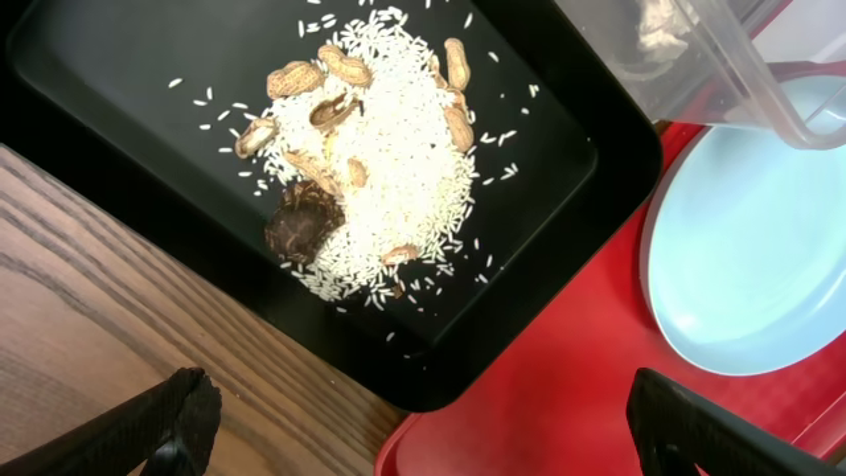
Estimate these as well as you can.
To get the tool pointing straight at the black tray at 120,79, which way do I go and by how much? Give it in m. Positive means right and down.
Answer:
-0.137, -0.052
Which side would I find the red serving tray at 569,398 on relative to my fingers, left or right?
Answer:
right
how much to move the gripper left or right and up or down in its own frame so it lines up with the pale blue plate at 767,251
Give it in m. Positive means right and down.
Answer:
0.226, 0.058
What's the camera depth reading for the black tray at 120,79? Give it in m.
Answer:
0.192
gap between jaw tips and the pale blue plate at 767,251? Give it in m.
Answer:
0.293
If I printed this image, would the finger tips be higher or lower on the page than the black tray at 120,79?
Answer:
lower
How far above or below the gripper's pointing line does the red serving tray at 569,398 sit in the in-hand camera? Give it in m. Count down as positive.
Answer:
0.149
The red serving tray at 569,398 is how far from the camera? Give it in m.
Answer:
0.286
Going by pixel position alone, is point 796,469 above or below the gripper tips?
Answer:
below
